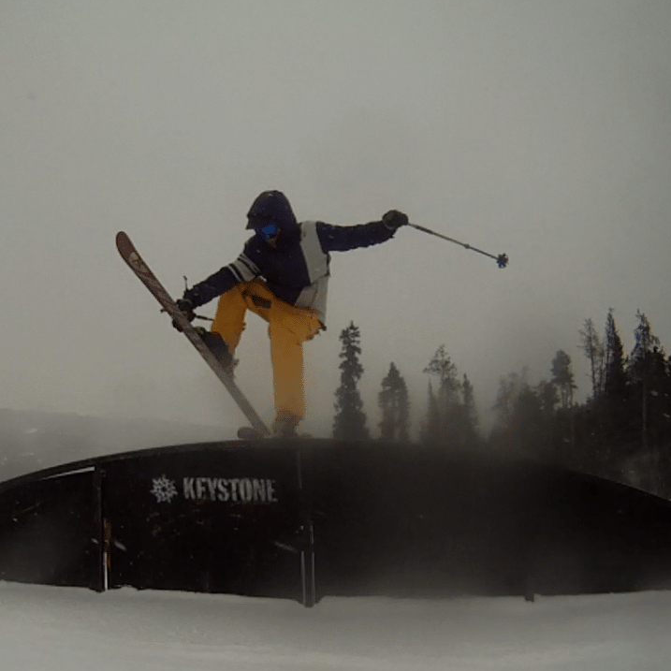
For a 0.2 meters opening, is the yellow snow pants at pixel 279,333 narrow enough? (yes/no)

no

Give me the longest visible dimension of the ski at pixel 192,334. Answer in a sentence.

That's around 1.64 meters.

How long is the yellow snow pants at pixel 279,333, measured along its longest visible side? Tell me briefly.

0.95 meters end to end.

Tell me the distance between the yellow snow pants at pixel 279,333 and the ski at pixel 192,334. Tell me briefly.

approx 0.56 meters

